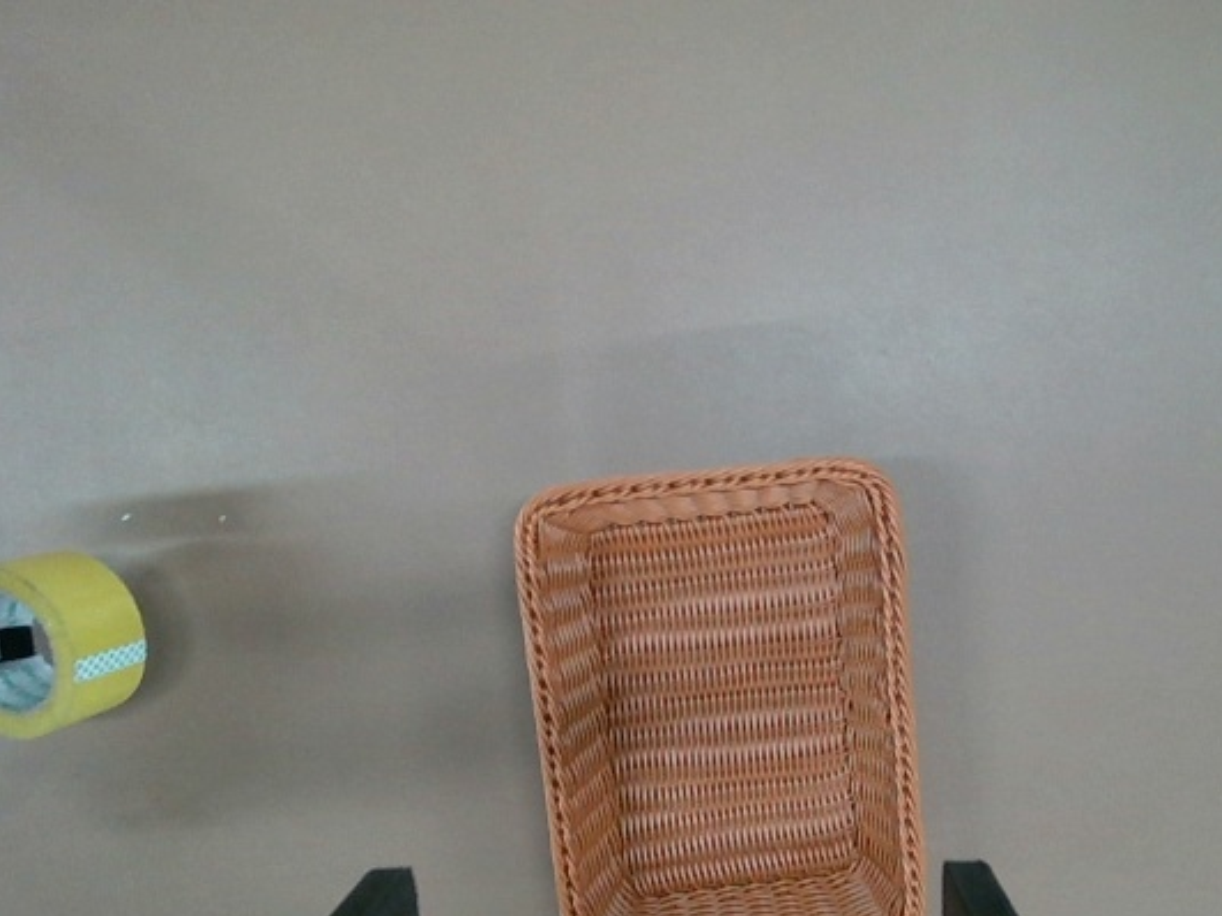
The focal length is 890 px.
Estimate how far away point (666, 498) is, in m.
0.579
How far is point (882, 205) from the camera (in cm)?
58.5
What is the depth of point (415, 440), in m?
0.611
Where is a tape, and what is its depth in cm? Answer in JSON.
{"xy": [70, 645], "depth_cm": 53.9}
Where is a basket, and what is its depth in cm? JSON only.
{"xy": [714, 489], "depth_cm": 57.3}
